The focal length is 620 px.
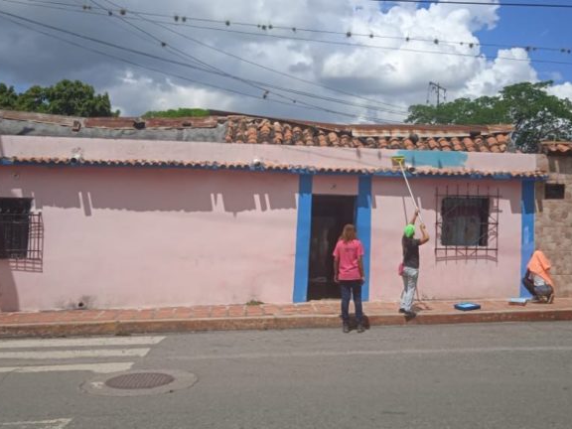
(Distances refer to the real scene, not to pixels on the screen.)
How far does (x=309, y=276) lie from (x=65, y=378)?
6.58 m

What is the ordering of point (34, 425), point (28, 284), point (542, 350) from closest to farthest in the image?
point (34, 425)
point (542, 350)
point (28, 284)

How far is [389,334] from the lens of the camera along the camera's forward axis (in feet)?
28.8

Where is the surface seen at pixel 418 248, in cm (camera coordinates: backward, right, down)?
(-1033, 224, 58)

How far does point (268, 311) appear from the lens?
33.5ft

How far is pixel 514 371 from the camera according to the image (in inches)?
249

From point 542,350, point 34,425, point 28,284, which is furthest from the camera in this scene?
point 28,284

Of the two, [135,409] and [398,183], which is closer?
[135,409]

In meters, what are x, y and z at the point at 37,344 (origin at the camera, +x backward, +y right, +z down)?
(-8.66, -3.45, 1.80)

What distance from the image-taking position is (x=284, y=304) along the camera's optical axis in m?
11.0

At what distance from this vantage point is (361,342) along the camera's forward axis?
26.8 feet

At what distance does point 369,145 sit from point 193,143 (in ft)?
11.2

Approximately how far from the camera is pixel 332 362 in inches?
271

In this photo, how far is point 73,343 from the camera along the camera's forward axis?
8697mm

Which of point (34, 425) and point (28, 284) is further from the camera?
point (28, 284)

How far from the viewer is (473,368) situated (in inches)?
255

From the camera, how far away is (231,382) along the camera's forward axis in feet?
20.0

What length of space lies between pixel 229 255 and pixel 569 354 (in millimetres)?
5907

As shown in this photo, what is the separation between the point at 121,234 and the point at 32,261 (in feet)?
5.13

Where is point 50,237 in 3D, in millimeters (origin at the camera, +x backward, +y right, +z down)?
(-10810, -4081, 404)

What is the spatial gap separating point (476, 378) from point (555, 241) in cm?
643

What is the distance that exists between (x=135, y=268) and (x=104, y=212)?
1127mm
